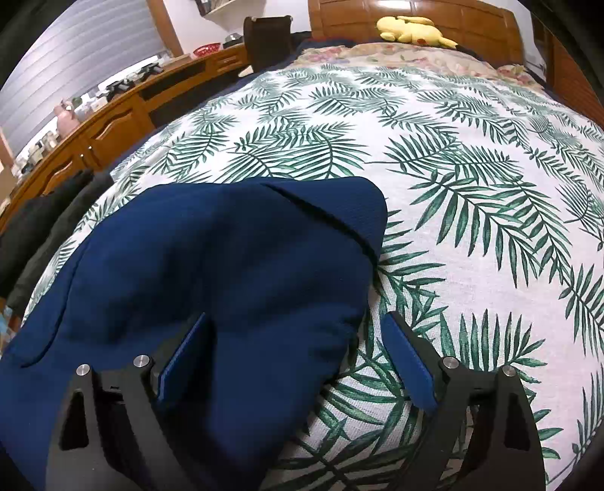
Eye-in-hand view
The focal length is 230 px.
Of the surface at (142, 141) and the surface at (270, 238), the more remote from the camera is the surface at (142, 141).
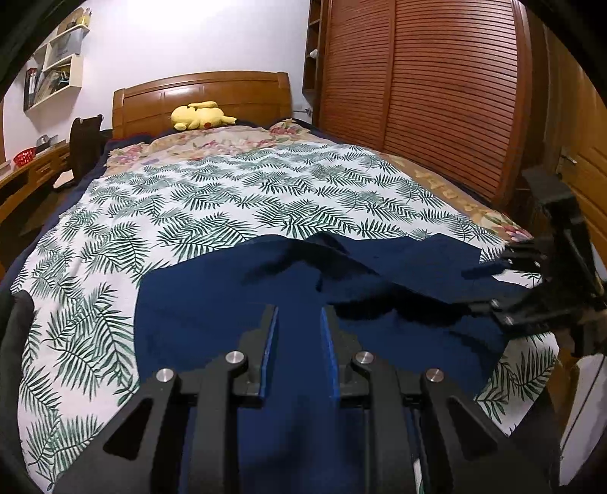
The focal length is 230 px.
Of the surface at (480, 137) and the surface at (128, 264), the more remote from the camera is the surface at (480, 137).
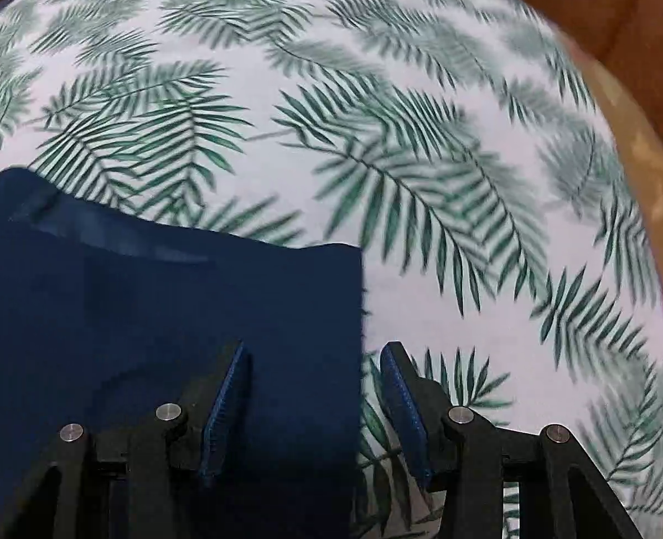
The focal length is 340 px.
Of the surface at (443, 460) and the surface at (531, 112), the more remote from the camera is the surface at (531, 112).
